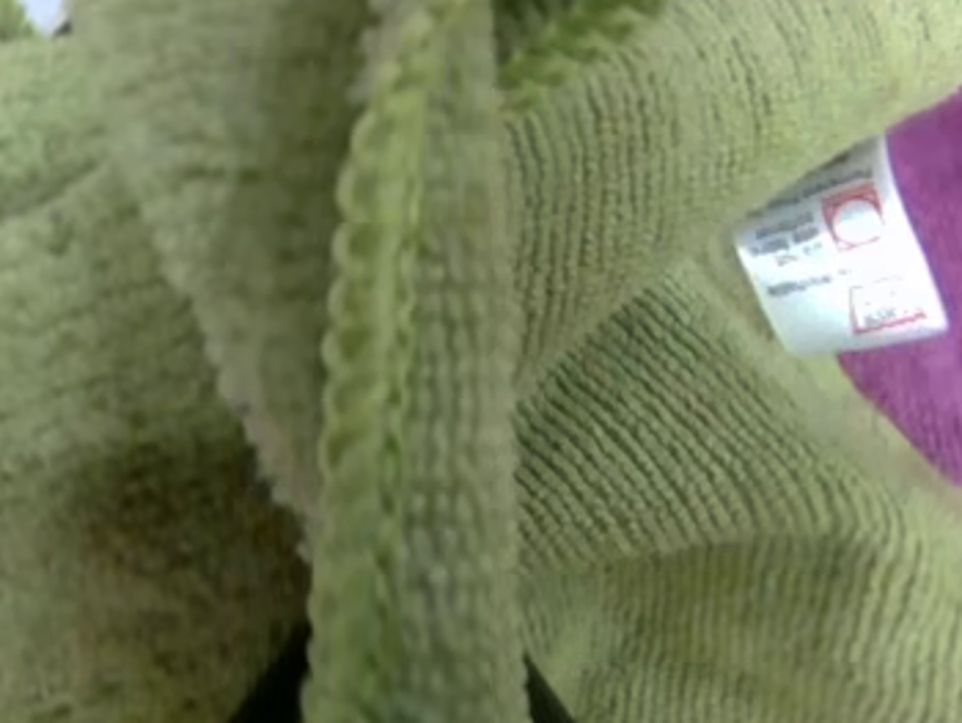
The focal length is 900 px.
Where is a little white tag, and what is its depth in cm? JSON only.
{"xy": [831, 254], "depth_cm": 11.0}
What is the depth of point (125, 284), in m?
0.080
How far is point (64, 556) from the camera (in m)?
0.086
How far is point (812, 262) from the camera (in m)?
0.111
